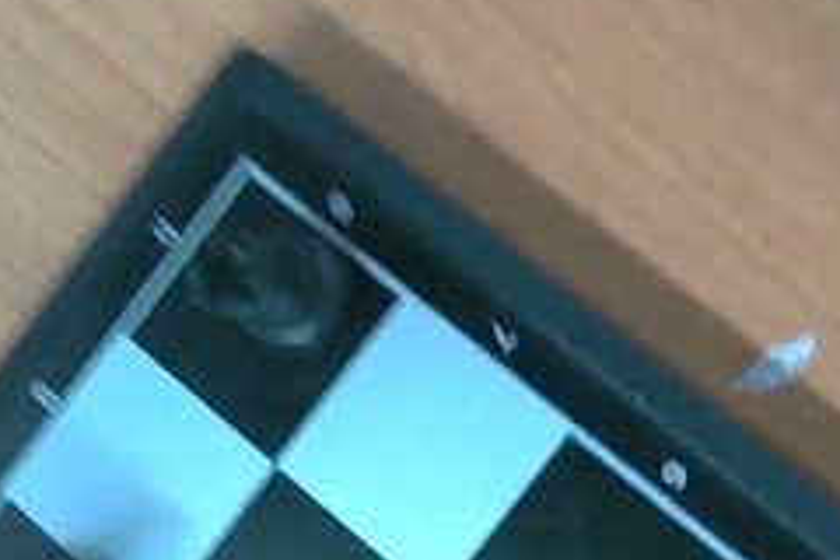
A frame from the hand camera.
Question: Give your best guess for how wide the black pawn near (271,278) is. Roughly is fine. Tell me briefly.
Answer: Approximately 24 millimetres.

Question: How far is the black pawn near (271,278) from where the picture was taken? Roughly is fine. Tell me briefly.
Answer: Maybe 206 millimetres.

